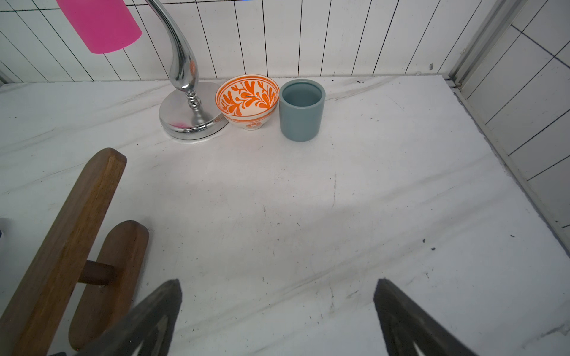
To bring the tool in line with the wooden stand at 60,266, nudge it left.
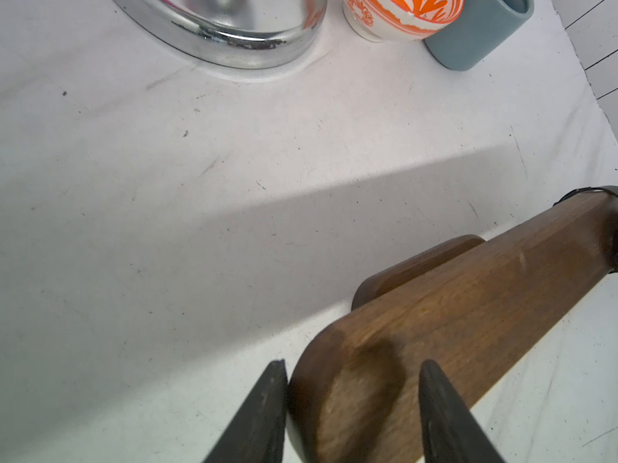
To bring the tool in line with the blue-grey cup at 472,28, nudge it right.
